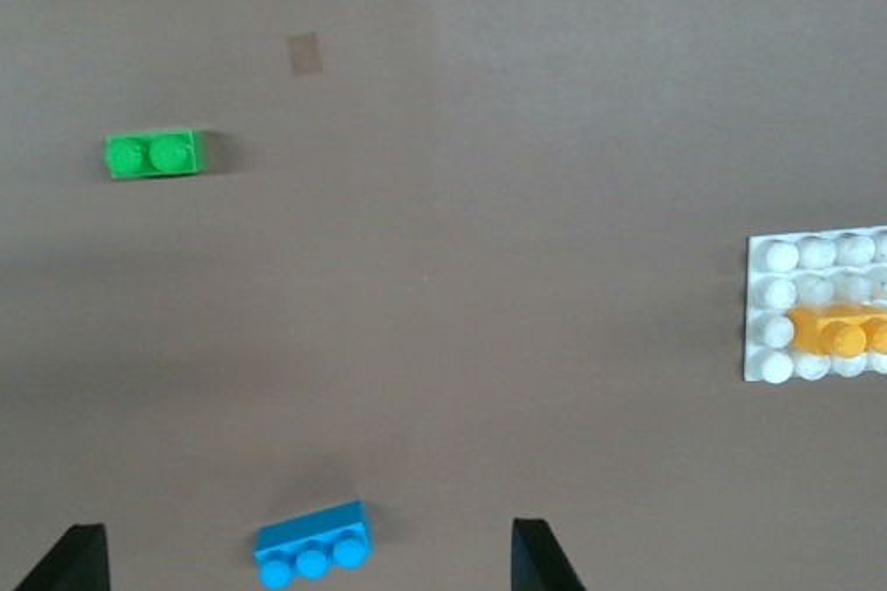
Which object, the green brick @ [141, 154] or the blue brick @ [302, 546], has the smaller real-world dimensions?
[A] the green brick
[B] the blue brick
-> [A]
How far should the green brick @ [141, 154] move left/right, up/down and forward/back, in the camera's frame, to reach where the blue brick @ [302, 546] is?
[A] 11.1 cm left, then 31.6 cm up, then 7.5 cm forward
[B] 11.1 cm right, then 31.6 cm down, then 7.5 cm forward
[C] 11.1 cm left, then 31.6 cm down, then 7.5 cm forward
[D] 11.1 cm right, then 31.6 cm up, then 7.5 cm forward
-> [B]
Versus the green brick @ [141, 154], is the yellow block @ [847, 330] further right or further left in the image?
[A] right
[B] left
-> [A]
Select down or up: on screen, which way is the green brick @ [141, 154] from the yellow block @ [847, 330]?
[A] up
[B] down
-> [A]
